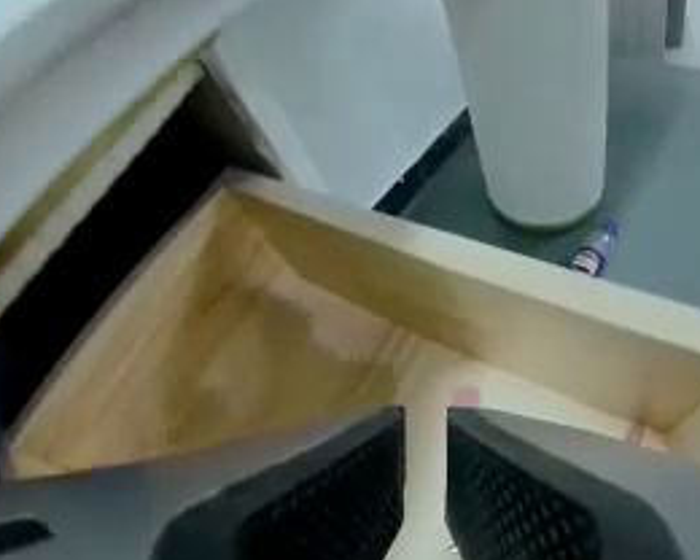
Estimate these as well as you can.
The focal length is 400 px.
Q1. Pixel (x=666, y=189) — depth?
A. 757mm B. 383mm
A1. A

Q2. Need depth of pixel (x=628, y=22) from the camera.
A. 963mm B. 8168mm C. 1964mm D. 4005mm
A2. A

Q3. Which object lies further away from the lens, pixel (x=534, y=138) or pixel (x=485, y=14)?
A. pixel (x=485, y=14) B. pixel (x=534, y=138)
A3. B

Q4. Pixel (x=529, y=243) is how far from pixel (x=666, y=189)?
A. 214mm B. 365mm C. 1057mm D. 621mm
A4. B

Q5. Pixel (x=529, y=243) is further than pixel (x=165, y=472) by how much?
A. 775mm B. 1661mm
A5. A

Q6. Compute the depth of pixel (x=520, y=130) in camera coordinates.
A. 643mm B. 2411mm C. 1246mm D. 4667mm
A6. A

